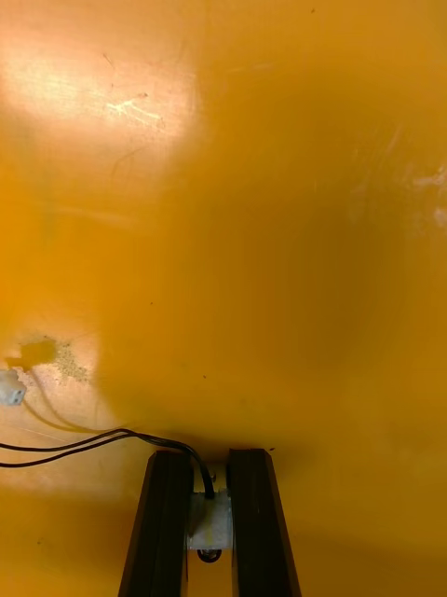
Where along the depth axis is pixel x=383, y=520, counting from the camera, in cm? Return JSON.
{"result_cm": 10.5}
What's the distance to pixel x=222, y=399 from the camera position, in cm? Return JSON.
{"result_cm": 9.2}
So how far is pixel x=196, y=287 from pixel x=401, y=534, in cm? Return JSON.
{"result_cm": 9.7}
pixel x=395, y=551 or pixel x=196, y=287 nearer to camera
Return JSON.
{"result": "pixel x=196, y=287"}
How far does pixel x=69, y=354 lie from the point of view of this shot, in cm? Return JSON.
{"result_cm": 8.9}
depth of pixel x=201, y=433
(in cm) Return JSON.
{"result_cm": 9.6}
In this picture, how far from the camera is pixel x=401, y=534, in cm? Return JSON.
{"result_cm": 10.7}
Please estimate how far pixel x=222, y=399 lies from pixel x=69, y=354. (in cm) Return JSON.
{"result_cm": 3.9}
